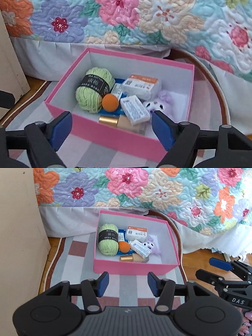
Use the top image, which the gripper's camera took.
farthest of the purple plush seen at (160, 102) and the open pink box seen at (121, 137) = purple plush
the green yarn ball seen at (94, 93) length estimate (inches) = 4.7
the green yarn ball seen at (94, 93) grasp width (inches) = 2.6
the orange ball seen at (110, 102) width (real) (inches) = 1.6
